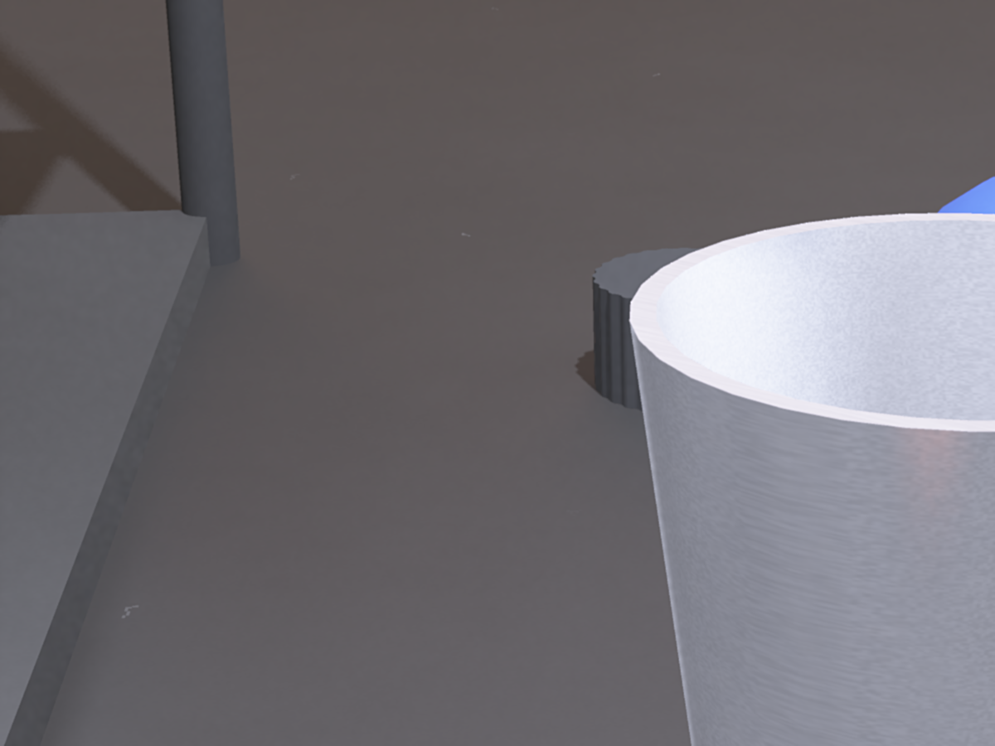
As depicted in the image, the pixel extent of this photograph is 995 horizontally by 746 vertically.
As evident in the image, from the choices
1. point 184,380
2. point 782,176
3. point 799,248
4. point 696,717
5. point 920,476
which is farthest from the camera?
point 782,176

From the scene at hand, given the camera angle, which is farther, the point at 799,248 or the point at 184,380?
the point at 184,380

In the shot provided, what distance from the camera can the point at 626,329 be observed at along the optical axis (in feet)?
1.69

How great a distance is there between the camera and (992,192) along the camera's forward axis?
41.9cm

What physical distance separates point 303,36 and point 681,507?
61.5 centimetres

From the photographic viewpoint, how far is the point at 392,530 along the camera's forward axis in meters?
0.47

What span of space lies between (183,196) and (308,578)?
0.646 feet

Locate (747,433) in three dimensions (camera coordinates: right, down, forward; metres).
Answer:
(0.026, 0.006, 0.263)

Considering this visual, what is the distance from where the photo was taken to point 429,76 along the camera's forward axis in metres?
0.81

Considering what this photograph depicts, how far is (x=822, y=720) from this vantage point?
0.27m

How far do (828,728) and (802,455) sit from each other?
0.109ft

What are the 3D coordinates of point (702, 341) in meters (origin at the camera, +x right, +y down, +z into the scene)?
(0.025, -0.004, 0.307)

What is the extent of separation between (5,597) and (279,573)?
0.182 ft

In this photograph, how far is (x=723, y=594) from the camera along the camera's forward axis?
27.7 cm

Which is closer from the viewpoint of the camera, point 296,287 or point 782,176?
point 296,287

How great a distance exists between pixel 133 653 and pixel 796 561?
18.3 centimetres

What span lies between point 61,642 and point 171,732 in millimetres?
30

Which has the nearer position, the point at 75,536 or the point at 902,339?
the point at 902,339

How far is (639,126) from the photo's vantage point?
74.1 cm

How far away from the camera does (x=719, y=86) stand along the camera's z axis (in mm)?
784

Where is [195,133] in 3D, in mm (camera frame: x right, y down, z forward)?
(-74, -59, 612)

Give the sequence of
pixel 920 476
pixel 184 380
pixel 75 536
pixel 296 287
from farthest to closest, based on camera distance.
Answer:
pixel 296 287 > pixel 184 380 > pixel 75 536 > pixel 920 476

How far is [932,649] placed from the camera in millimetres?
263
